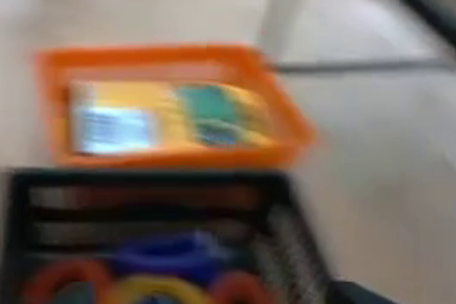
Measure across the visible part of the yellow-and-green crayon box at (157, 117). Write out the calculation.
Real span ≈ 12.6 cm
Edge pixels: (71, 117), (269, 117)
Apparent span = 269 - 71 = 198 px
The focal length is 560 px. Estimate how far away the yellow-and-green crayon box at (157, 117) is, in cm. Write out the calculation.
Depth = focal length * real span / apparent span = 560 * 12.6 / 198 = 35.6 cm
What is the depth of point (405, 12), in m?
0.609
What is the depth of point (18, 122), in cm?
39.8
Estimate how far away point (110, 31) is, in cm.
50.4
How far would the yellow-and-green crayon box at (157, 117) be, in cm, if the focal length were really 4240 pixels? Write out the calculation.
Depth = focal length * real span / apparent span = 4240 * 12.6 / 198 = 269.8 cm
